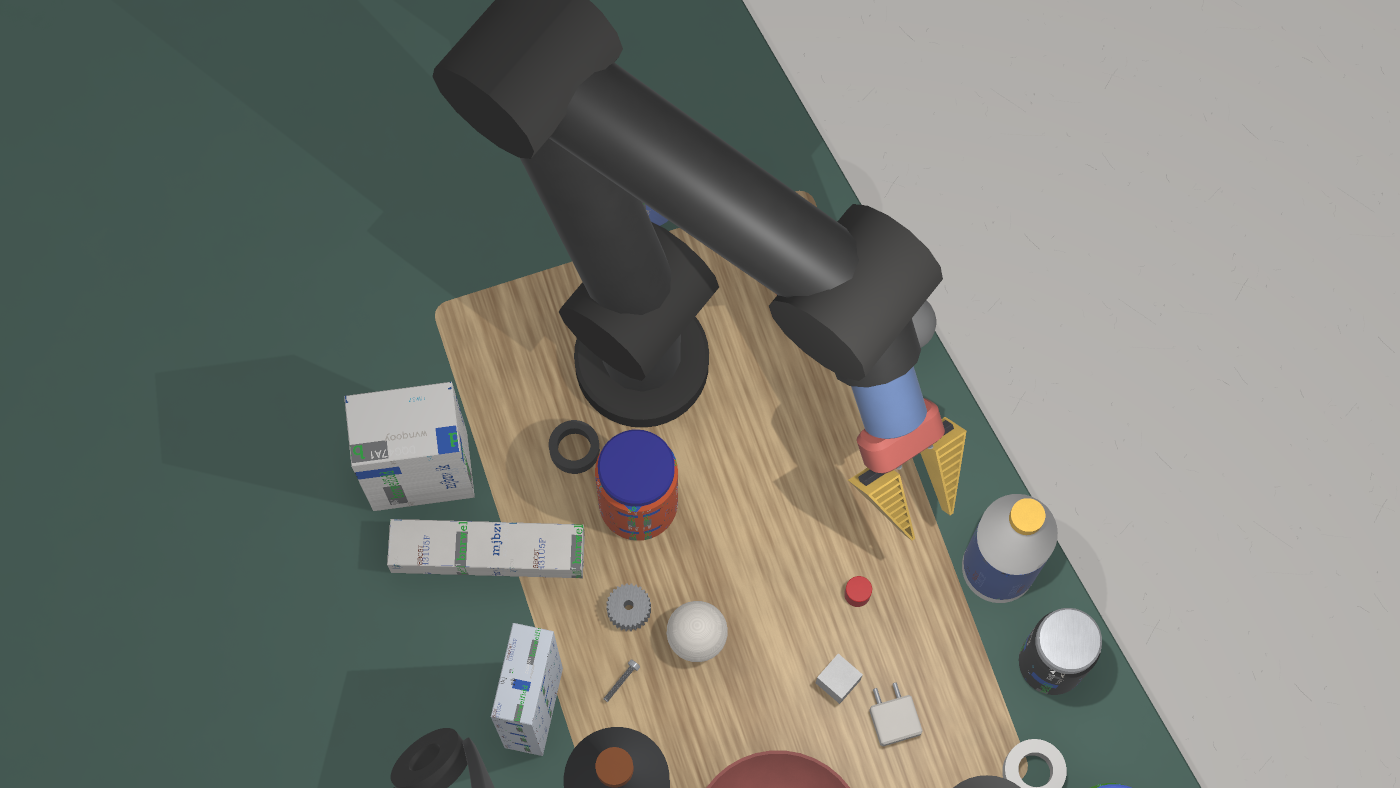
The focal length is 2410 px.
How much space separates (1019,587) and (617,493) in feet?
1.255

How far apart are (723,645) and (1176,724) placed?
0.918 metres

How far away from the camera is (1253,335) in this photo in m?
3.089

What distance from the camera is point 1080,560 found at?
300.0 centimetres

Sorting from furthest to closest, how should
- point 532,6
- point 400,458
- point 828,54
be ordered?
point 828,54 > point 400,458 > point 532,6

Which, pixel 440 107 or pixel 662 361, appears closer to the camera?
pixel 662 361

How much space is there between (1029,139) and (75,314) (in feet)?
4.408

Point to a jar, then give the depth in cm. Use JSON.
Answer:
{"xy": [1060, 651], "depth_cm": 215.4}

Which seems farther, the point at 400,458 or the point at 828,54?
the point at 828,54

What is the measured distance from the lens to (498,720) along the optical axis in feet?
6.818

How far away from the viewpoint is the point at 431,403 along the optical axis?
2.162 meters

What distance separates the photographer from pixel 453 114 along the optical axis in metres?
2.422

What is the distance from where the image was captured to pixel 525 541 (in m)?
2.257

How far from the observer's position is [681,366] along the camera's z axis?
7.576ft

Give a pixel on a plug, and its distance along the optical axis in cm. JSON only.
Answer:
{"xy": [895, 718], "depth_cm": 223.2}

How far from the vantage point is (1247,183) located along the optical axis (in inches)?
124.02

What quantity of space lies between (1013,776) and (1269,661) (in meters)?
0.858

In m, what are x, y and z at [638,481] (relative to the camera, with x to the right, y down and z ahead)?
(-0.055, 0.079, 2.170)

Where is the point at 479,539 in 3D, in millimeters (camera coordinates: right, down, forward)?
(-206, 136, 2258)
